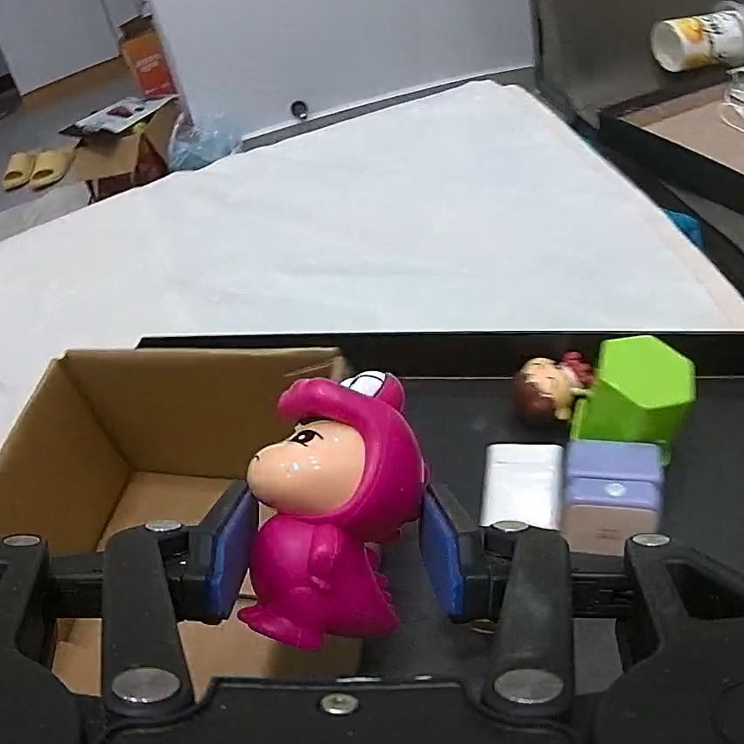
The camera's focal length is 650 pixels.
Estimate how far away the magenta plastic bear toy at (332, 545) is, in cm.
13.3
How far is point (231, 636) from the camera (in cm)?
27.0
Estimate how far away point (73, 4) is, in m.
2.16
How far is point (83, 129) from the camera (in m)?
1.43
